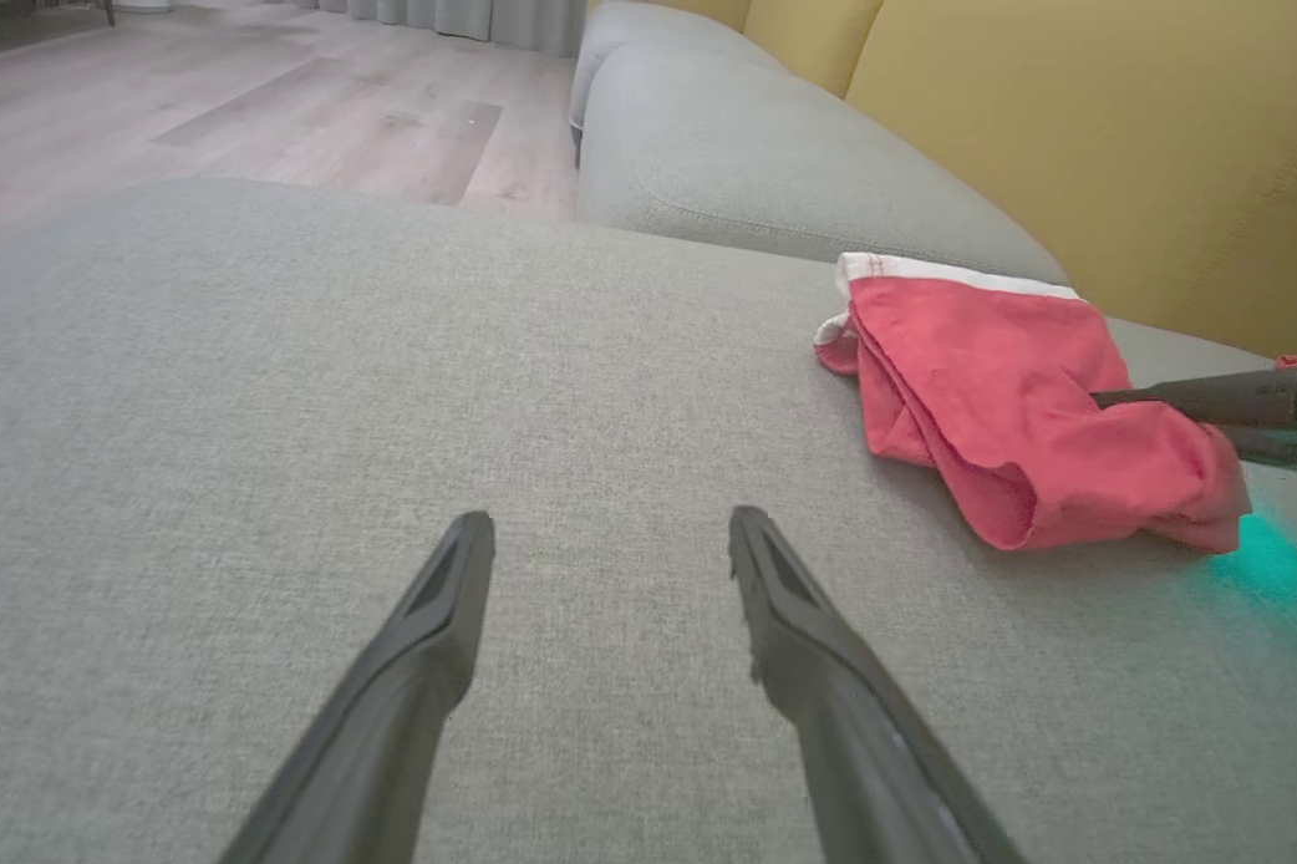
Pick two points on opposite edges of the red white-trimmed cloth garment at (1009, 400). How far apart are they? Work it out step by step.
Real size ≈ 18.6 cm
Opposite edges: (839, 266), (1194, 545)
Size in pixels = √((1194 − 839)² + (545 − 266)²) = 452 px
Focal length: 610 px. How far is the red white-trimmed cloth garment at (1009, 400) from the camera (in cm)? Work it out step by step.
Depth = focal length × real size ÷ size in pixels = 610 × 18.6 ÷ 452 = 25.1 cm
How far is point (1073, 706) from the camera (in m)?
0.190
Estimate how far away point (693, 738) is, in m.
0.165
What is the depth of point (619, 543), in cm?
20.2
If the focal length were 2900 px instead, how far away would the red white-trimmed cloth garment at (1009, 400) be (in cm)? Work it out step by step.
Depth = focal length × real size ÷ size in pixels = 2900 × 18.6 ÷ 452 = 119.3 cm
